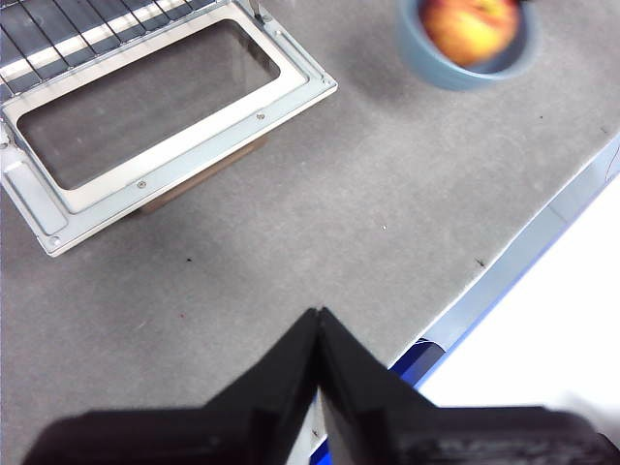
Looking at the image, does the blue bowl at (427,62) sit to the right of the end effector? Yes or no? yes
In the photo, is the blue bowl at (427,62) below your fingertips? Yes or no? no
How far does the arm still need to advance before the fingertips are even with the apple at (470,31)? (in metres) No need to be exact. about 0.31 m
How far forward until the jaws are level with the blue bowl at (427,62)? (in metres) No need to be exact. about 0.31 m
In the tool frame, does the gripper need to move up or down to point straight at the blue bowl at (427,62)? up
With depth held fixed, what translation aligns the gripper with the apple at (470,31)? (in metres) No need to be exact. right: 0.13 m, up: 0.10 m
